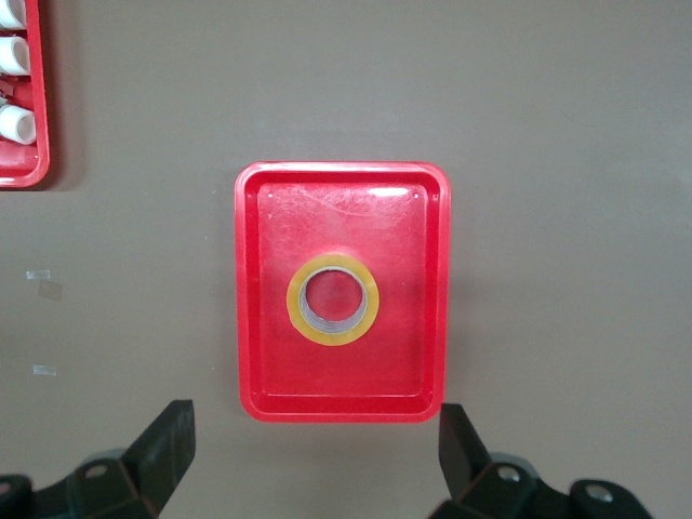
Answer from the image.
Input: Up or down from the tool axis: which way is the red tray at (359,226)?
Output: up
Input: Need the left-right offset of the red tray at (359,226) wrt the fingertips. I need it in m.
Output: right: 0.028 m
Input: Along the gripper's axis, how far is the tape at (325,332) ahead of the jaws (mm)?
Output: approximately 338 mm
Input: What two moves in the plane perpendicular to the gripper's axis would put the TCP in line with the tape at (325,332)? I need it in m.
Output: left: 0.014 m, down: 0.066 m
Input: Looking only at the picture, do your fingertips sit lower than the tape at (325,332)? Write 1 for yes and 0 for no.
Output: 1
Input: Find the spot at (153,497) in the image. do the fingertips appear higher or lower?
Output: higher
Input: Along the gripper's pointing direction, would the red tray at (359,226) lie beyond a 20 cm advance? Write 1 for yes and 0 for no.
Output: 1
